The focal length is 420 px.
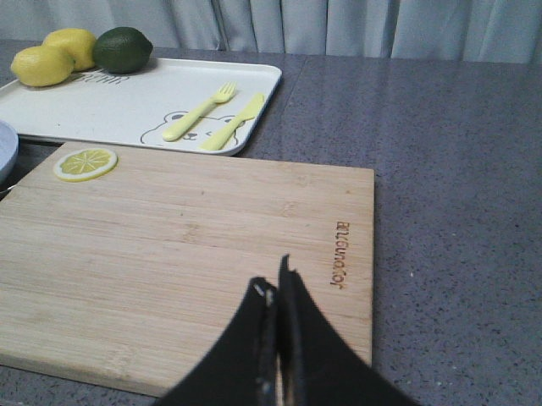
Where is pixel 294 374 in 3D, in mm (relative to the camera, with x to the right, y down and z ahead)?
(4, 31, 71)

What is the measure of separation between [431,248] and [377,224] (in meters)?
0.05

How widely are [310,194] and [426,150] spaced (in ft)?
0.56

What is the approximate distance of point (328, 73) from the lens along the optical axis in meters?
0.65

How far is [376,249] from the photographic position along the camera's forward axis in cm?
33.6

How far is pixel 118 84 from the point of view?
2.043ft

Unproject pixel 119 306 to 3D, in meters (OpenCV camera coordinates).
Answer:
(-0.098, 0.075, 0.278)

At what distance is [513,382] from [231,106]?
1.407ft

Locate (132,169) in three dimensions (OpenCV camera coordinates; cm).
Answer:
(-13.3, -2.3, 41.0)

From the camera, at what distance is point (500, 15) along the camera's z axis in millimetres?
630

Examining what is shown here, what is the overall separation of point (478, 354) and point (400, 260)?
3.39 inches

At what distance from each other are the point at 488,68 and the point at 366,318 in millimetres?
548

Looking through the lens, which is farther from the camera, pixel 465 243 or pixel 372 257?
pixel 465 243

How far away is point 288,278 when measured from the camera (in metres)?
0.11

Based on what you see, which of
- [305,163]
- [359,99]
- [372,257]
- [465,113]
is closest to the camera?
[372,257]

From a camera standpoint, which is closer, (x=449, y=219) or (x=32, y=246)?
(x=32, y=246)

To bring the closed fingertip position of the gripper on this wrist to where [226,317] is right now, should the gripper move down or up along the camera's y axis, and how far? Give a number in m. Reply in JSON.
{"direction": "down", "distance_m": 0.048}

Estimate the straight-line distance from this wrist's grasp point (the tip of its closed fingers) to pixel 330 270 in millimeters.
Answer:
187

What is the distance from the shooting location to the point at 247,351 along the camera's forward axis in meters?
0.08

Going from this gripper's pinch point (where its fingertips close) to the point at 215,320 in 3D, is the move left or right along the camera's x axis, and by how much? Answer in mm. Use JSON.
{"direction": "left", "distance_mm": 37}

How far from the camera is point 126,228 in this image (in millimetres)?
341

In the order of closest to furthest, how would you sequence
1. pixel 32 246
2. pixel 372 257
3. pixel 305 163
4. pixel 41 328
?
1. pixel 41 328
2. pixel 372 257
3. pixel 32 246
4. pixel 305 163

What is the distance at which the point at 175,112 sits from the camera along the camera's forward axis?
539 mm

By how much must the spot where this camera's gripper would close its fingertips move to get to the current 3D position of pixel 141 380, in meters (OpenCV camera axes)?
(-0.075, 0.074, 0.121)

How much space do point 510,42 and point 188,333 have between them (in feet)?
2.17

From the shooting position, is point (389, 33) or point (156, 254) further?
point (389, 33)

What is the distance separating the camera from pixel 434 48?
0.68 meters
